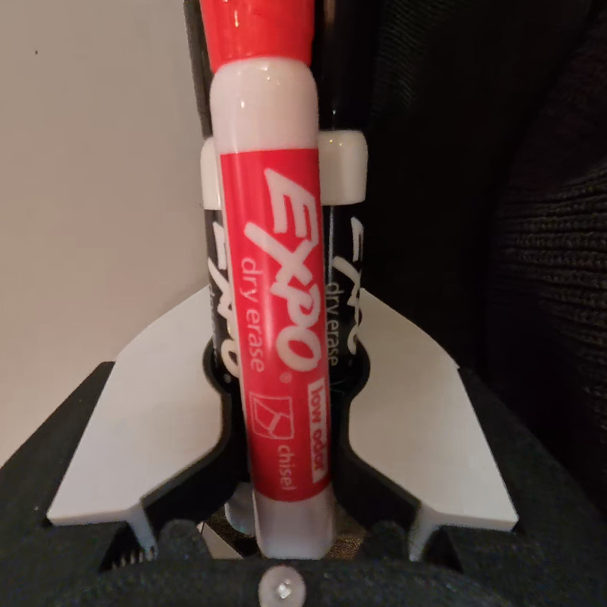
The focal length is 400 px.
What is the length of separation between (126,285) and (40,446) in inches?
3.12

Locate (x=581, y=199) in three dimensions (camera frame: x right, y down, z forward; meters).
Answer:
(0.099, -0.036, 0.148)

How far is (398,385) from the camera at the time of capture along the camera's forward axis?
0.287ft

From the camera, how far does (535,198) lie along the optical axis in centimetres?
16.8

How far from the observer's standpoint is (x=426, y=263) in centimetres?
20.8

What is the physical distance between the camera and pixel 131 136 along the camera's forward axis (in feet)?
0.435

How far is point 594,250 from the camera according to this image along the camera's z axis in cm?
14.0

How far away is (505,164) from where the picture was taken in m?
0.196

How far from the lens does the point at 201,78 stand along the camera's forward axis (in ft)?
0.238

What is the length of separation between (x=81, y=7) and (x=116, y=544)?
149 millimetres

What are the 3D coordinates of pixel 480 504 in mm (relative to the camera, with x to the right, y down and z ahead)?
(28, 33, 64)

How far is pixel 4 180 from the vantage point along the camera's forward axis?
131mm

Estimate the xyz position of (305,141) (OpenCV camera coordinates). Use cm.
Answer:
(0.0, -2.5, 6.4)

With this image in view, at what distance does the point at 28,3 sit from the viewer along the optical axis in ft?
0.404
